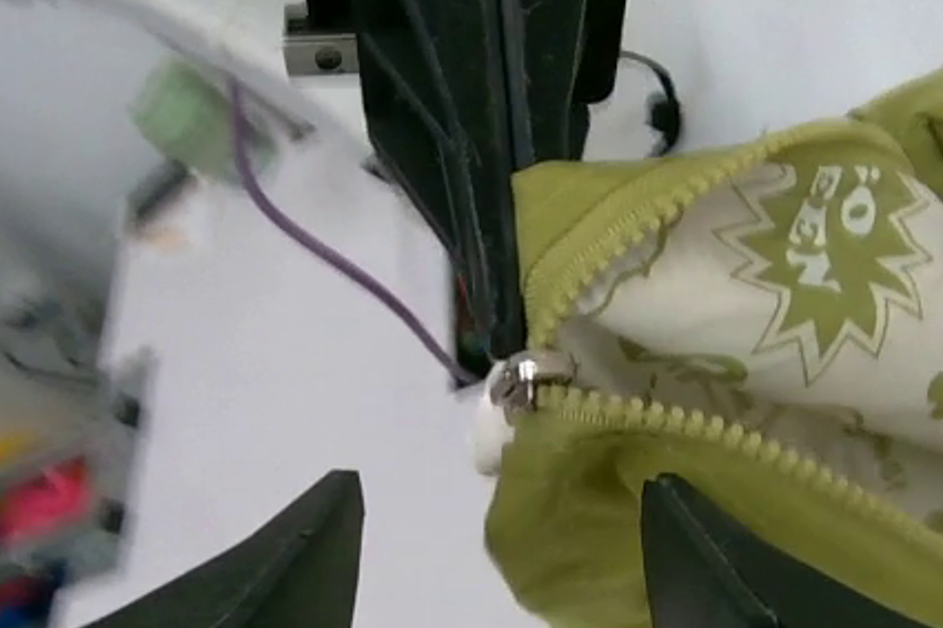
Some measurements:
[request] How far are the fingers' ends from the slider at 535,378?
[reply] 0.8in
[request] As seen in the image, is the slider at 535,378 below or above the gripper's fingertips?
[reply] above
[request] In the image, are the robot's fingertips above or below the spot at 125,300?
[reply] below
